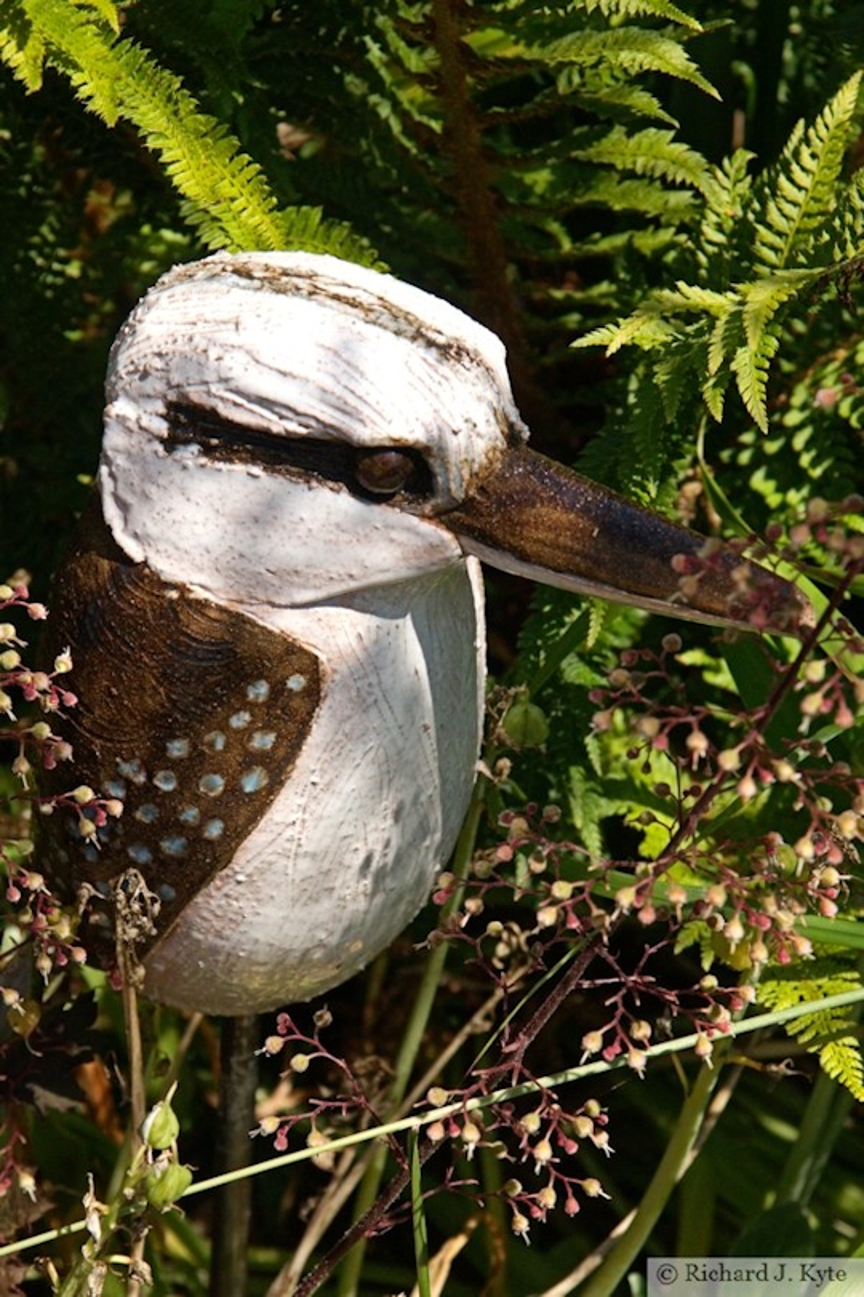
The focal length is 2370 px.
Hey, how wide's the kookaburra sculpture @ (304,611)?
20.0 cm
